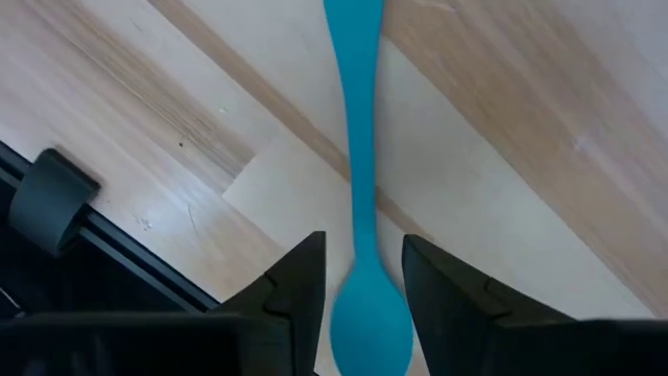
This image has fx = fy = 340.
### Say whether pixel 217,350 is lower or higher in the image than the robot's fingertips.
lower

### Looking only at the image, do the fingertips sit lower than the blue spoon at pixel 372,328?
nope

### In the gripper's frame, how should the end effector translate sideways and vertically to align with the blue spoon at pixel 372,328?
right 0.006 metres; down 0.054 metres

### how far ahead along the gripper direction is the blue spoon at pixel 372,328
0.022 metres

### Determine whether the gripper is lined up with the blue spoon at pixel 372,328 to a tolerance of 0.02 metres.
nope

